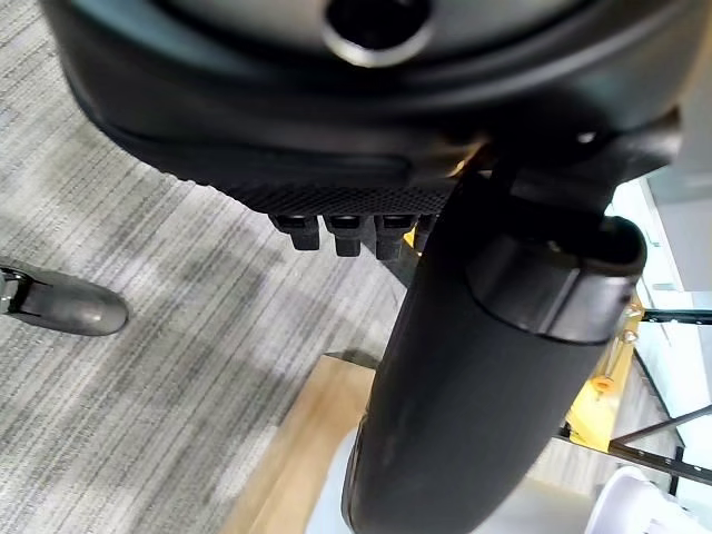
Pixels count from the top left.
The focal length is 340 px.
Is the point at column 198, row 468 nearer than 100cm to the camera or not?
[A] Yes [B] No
[A]
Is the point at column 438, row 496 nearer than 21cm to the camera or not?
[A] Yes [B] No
[A]
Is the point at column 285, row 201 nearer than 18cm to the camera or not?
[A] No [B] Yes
[B]
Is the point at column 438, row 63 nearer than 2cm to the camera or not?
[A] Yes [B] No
[B]
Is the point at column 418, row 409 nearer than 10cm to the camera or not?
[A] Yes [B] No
[A]
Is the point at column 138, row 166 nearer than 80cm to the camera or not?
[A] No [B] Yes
[B]
